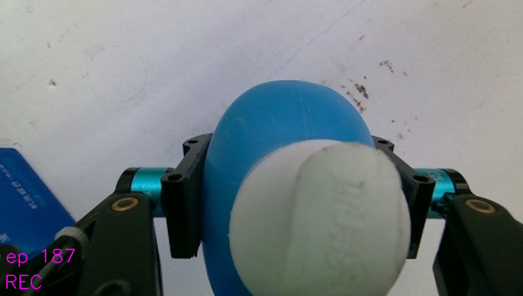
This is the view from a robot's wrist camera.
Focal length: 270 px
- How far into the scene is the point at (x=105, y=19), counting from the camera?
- 0.227 m
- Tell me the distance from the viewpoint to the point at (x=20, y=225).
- 0.176 m
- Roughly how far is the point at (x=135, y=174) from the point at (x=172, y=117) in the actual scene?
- 0.153 m
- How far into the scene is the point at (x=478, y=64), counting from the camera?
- 0.243 m
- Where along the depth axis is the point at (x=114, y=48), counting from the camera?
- 0.228 m
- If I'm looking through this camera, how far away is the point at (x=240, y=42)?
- 0.234 m
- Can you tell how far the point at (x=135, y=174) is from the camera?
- 0.086 m
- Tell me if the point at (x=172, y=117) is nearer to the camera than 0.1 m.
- no
